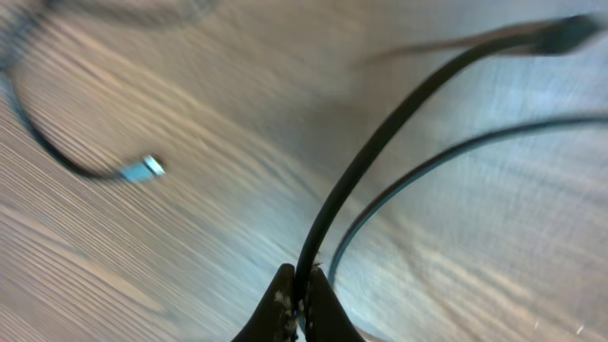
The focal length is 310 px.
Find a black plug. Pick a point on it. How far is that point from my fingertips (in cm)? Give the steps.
Where the fingertips would meet: at (302, 280), depth ≈ 9.5 cm
Black plug: at (571, 31), depth ≈ 13.0 cm
Ahead = object depth − fingertip depth = 13.0 − 9.5 = 3.5 cm
Right of the fingertips ≈ 11.4 cm
Down from the fingertips ≈ -9.3 cm
Straight-line distance = √(ahead² + right² + down²) = √(3.5² + 11.4² + (-9.3)²) = 15.1 cm
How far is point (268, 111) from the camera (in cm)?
17.3
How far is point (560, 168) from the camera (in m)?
0.145
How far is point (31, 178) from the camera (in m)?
0.235
